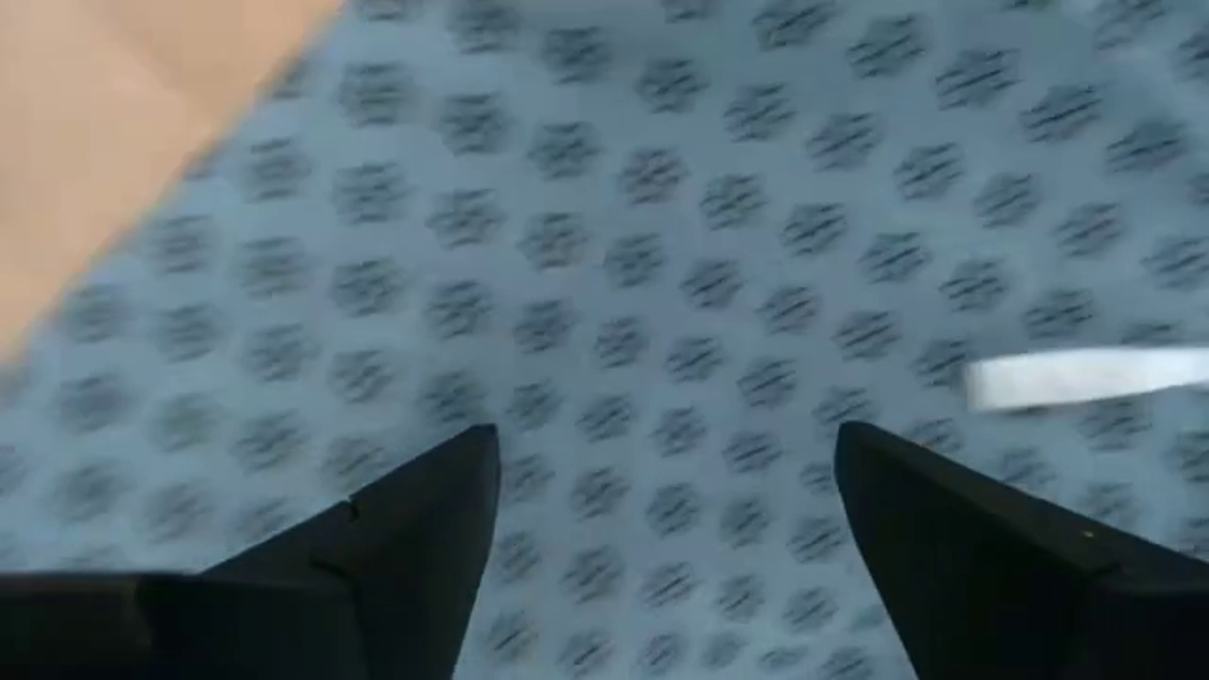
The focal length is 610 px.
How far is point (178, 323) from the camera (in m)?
0.122
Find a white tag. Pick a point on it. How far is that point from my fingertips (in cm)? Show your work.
Where the fingertips would meet: pixel (666, 447), depth ≈ 10.9 cm
White tag: pixel (1087, 378), depth ≈ 13.1 cm
Ahead = object depth - fingertip depth = 13.1 - 10.9 = 2.2 cm
Right of the fingertips ≈ 9.4 cm
Down from the fingertips ≈ -1.1 cm
Total distance = sqrt(ahead^2 + right^2 + down^2) = sqrt(2.2^2 + 9.4^2 + (-1.1)^2) = 9.7 cm
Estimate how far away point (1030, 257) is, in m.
0.128
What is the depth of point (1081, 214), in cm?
12.8
